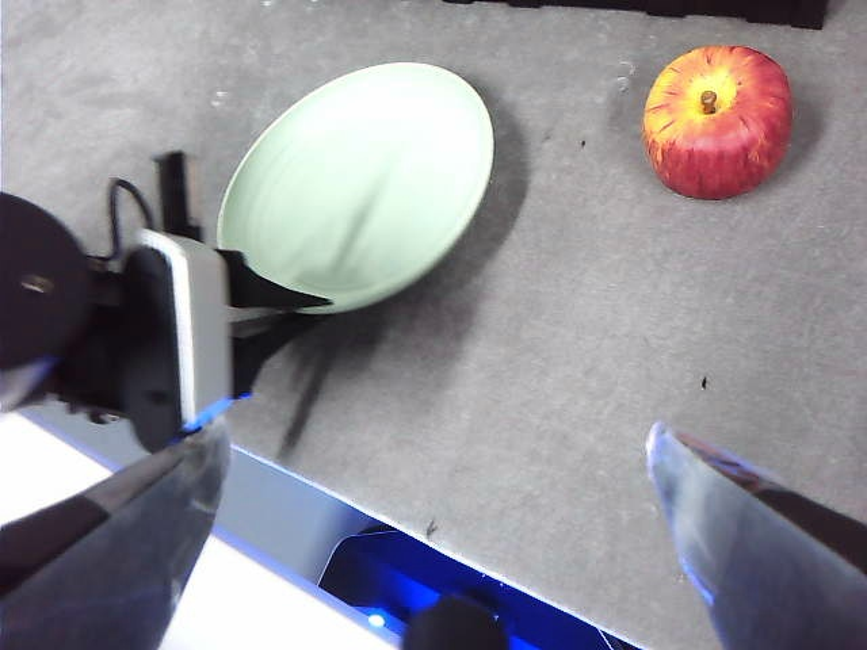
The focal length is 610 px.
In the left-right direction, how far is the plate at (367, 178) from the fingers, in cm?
I'd say 5.3 cm left.
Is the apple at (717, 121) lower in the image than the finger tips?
No.
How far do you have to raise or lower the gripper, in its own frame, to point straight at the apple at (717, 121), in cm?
It's 5.7 cm up in the gripper's frame.
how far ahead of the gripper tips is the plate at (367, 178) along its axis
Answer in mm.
The plate at (367, 178): 324 mm.
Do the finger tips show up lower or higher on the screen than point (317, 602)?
In the image, the finger tips appear higher than point (317, 602).
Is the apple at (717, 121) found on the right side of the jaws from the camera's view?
yes
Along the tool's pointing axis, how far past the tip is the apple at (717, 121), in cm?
Close to 18.7 cm.
